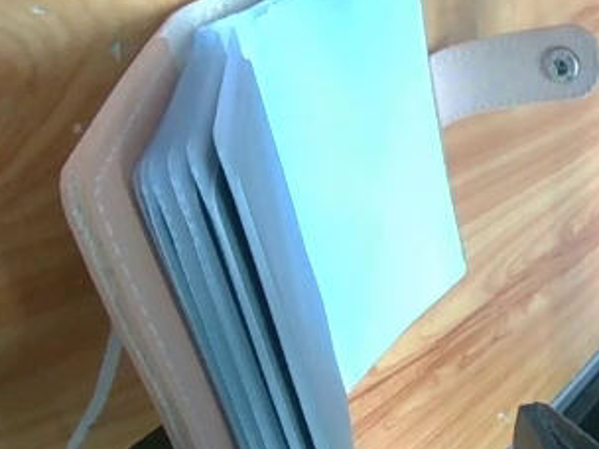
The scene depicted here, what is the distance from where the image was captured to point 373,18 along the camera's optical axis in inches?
8.21

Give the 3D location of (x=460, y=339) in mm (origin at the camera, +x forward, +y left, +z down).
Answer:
(285, -55, 40)

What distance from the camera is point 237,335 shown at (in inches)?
4.72

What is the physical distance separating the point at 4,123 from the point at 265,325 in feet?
0.176

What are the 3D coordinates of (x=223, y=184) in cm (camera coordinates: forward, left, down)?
(11.8, 1.0, -0.5)

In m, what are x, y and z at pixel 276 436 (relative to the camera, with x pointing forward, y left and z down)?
(0.126, 0.003, 0.032)

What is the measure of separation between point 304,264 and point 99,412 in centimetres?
5.4

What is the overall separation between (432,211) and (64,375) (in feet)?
0.406

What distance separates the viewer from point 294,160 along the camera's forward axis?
18.6 cm

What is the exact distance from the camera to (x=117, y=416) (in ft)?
0.535

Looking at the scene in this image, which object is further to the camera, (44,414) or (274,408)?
(44,414)

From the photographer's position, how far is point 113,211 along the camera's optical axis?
4.37 inches

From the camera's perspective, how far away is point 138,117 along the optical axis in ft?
0.422

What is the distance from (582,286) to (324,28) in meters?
0.240

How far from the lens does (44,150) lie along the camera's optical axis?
146 mm

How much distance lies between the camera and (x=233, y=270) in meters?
0.118

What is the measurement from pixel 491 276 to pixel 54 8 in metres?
0.196

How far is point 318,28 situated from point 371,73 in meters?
0.023

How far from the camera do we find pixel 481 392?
30.5 centimetres
